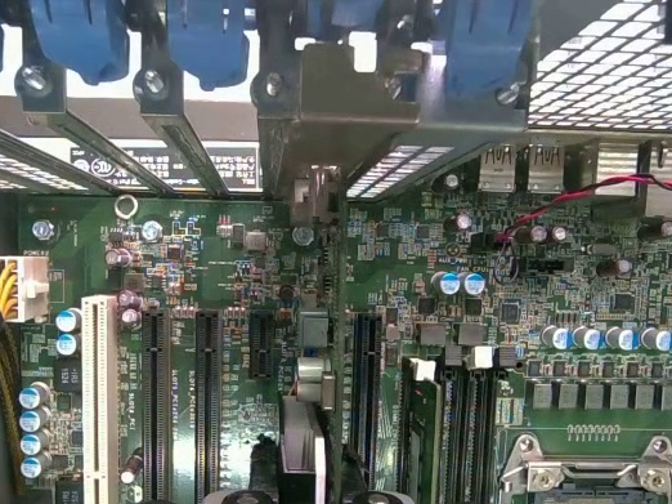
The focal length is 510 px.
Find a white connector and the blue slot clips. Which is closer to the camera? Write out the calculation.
White connector: pixel (101, 402), depth ≈ 19.0 cm
Blue slot clips: pixel (210, 34), depth ≈ 7.5 cm
Comparison: 7.5 < 19.0
Closer: blue slot clips
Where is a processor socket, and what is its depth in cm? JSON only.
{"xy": [590, 503], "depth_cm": 20.5}
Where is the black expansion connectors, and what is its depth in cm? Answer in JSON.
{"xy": [207, 388], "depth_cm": 20.0}
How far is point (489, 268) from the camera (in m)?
0.200
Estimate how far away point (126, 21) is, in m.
0.079
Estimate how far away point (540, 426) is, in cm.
20.4
